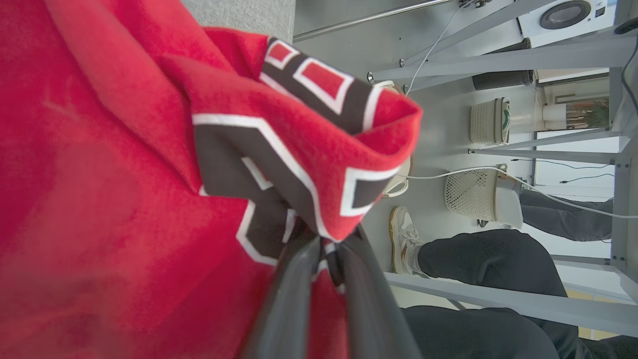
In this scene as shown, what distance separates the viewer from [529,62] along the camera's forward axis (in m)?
0.534

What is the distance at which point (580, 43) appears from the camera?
47.1 cm
